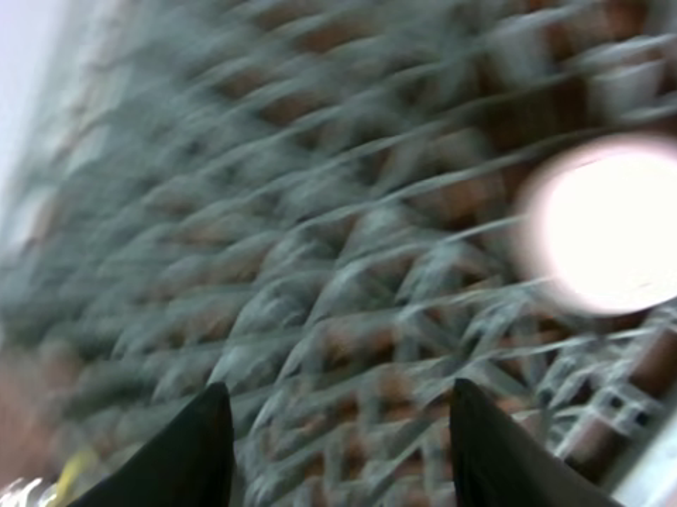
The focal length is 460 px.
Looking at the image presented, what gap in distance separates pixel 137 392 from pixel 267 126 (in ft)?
0.905

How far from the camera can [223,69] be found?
0.354 m

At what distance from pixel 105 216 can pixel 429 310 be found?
322 mm

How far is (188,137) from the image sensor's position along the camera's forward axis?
383mm

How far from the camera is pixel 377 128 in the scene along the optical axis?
0.307 m

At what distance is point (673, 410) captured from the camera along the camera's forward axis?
218 mm

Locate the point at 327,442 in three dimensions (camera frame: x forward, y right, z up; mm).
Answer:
(327, -7, -135)

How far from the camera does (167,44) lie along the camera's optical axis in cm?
35.3

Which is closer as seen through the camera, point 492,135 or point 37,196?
point 492,135

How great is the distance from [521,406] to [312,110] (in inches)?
9.36

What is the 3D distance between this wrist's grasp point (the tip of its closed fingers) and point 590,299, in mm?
198

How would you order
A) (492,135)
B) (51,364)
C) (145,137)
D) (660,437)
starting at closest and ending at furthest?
1. (660,437)
2. (492,135)
3. (145,137)
4. (51,364)

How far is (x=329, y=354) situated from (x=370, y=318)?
0.043 meters

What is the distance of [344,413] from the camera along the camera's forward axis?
32.0 cm

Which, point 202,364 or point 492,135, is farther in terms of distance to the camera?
point 202,364

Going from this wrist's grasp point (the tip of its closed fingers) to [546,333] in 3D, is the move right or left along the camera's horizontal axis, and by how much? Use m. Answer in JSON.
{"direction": "right", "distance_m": 0.114}

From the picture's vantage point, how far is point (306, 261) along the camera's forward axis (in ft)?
1.102

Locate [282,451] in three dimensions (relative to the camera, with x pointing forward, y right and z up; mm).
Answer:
(346, -42, -149)

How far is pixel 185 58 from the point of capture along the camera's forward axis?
357 mm

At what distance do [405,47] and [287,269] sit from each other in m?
0.175

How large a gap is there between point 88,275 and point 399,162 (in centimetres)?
34.2

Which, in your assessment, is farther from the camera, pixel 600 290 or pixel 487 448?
pixel 600 290

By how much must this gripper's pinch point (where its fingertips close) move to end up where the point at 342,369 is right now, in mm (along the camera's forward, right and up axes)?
(226, 1, -47)

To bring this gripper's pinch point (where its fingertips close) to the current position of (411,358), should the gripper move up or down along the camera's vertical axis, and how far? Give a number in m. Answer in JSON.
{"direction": "down", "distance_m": 0.033}

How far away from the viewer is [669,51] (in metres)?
0.224

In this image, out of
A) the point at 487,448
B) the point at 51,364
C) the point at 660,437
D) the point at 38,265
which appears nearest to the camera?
the point at 487,448

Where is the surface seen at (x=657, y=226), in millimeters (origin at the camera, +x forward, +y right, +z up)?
(226, 161, 14)
